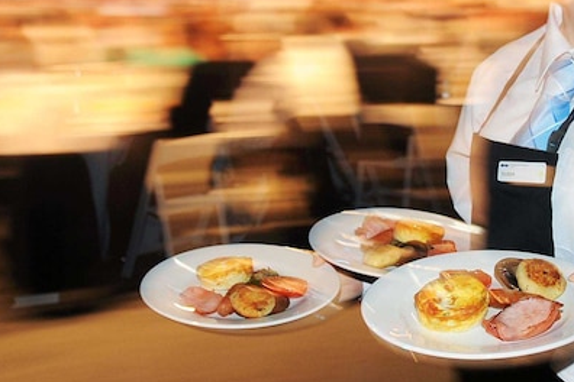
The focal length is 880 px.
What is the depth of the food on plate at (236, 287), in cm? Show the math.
Edges: (187, 287), (307, 293)
Actual size ≈ 15.2 cm
Apparent size = sqrt((307 - 187)^2 + (293 - 287)^2) = 120 px
Distance = focal length * actual size / apparent size = 880 * 15.2 / 120 = 111.5 cm
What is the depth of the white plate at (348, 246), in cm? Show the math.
Edges: (311, 248), (481, 234)
Actual size ≈ 25.8 cm
Apparent size = sqrt((481 - 311)^2 + (248 - 234)^2) = 171 px
Distance = focal length * actual size / apparent size = 880 * 25.8 / 171 = 132.8 cm
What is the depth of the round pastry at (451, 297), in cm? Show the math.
Edges: (414, 301), (489, 301)
Actual size ≈ 8.6 cm
Apparent size = 489 - 414 = 75 px
Distance = focal length * actual size / apparent size = 880 * 8.6 / 75 = 100.9 cm
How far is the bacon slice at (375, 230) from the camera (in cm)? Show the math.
Edges: (355, 229), (393, 229)
Actual size ≈ 5.6 cm
Apparent size = 393 - 355 = 38 px
Distance = focal length * actual size / apparent size = 880 * 5.6 / 38 = 129.7 cm
